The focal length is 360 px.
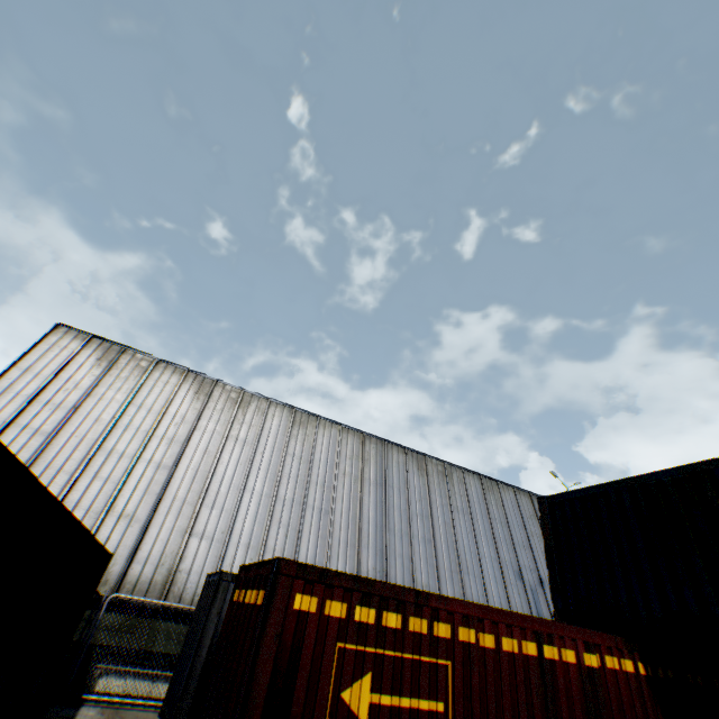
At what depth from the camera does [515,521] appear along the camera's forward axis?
73.2 feet

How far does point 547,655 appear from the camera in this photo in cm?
599

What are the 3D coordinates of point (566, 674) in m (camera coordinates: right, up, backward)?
(3.46, -5.26, -6.00)

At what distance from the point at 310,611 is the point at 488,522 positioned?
763 inches

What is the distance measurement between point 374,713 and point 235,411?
14.8 meters

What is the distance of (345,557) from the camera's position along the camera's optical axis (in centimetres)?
1576

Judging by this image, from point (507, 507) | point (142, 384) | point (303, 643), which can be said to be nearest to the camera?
point (303, 643)

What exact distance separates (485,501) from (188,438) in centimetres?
1739

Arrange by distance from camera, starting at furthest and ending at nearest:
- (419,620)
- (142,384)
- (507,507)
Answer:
1. (507,507)
2. (142,384)
3. (419,620)

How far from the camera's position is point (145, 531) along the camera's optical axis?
1291 cm

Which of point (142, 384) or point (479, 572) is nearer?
point (142, 384)

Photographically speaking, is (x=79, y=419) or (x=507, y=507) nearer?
(x=79, y=419)

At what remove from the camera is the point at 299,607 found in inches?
186

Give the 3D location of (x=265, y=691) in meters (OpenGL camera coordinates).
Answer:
(-1.08, -3.81, -4.12)

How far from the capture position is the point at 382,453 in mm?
20766

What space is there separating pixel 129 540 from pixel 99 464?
3.17 m

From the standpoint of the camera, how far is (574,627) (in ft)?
21.2

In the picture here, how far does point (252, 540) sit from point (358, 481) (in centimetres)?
614

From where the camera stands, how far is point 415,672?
4.99 m

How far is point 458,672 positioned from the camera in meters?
5.23

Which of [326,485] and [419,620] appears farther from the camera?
[326,485]

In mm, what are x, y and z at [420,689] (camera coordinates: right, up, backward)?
(834, -4493, -4898)

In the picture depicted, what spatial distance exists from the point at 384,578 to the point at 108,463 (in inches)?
488
